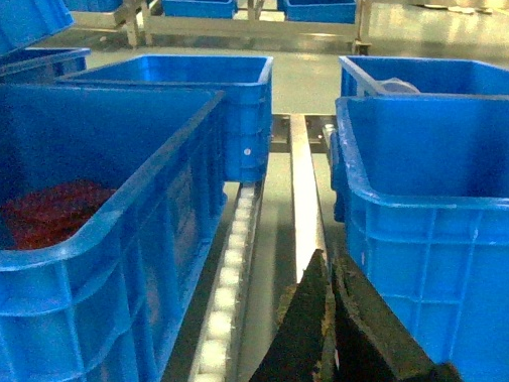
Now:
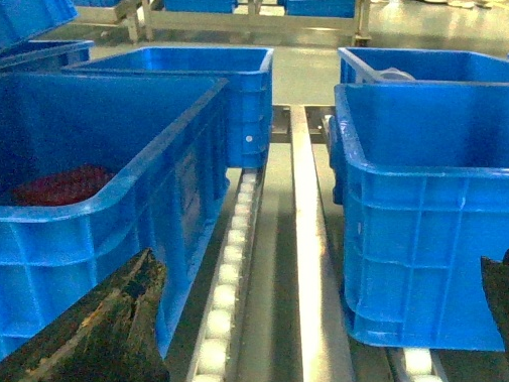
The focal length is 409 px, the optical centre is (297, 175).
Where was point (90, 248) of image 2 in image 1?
[67, 295]
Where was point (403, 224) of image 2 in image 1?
[410, 257]
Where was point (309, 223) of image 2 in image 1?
[309, 242]
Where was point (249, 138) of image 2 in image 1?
[247, 151]
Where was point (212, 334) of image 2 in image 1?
[205, 369]
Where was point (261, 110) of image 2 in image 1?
[260, 122]
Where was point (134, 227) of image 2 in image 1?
[119, 264]
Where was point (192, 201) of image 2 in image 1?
[186, 220]
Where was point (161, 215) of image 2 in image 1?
[152, 244]
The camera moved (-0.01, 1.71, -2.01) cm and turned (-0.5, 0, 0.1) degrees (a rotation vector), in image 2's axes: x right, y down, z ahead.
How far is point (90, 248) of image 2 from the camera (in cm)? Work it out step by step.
Same point in image 1: (67, 295)
Lens distortion: small
Corrected for the turn = (67, 295) rotated by (0.5, 0, -0.1) degrees = (68, 292)
Disparity in y = 292 - 248 = 44 px
Pixels from centre = 292 - 175 = 117 px
Depth = (focal length * move down - pixels from centre * move ahead) / disparity = (409 * 1.71 - 117 * (-2.01)) / 44 = (699.39 - (-235.17)) / 44 = 934.56 / 44 = 21.2 cm
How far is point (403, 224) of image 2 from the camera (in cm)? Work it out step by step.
Same point in image 1: (410, 257)
Lens distortion: small
Corrected for the turn = (410, 257) rotated by (0.5, 0, -0.1) degrees = (410, 253)
Disparity in y = 253 - 224 = 29 px
Pixels from centre = 253 - 175 = 78 px
Depth = (focal length * move down - pixels from centre * move ahead) / disparity = (409 * 1.71 - 78 * (-2.01)) / 29 = (699.39 - (-156.78)) / 29 = 856.17 / 29 = 29.5 cm
